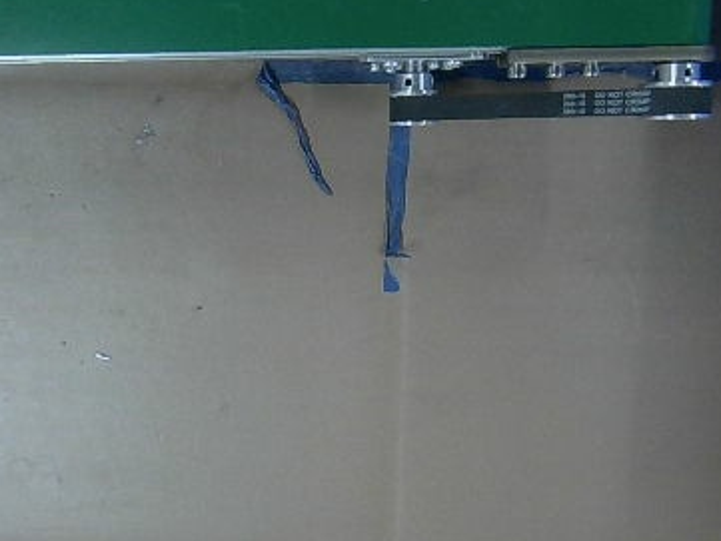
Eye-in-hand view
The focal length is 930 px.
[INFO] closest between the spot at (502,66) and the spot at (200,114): The spot at (502,66).
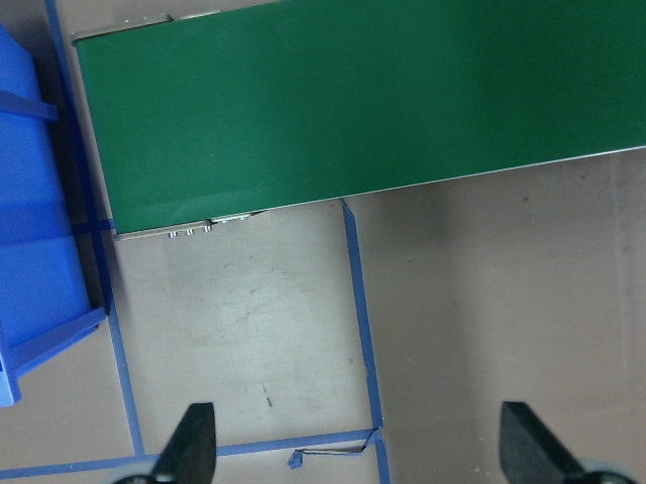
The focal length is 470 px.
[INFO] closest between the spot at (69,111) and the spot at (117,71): The spot at (117,71).
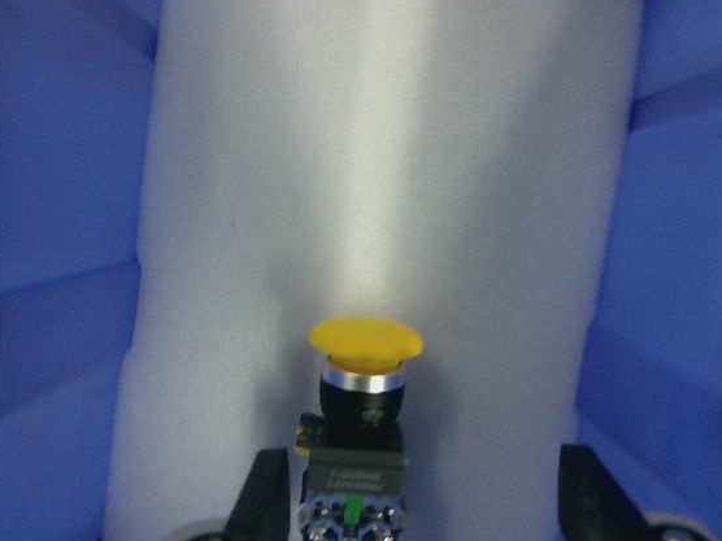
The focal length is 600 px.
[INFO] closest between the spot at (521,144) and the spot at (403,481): The spot at (403,481).
